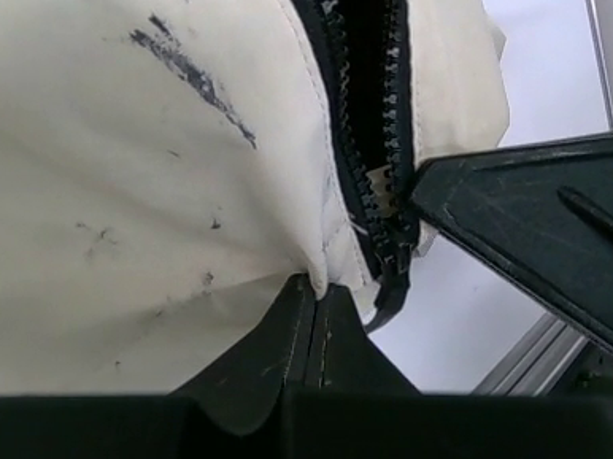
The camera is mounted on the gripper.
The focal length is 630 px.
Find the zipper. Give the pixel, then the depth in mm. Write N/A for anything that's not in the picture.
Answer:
[331, 50], 127 millimeters
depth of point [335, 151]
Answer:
131 millimeters.
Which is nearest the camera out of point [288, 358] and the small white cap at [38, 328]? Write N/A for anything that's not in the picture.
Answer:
N/A
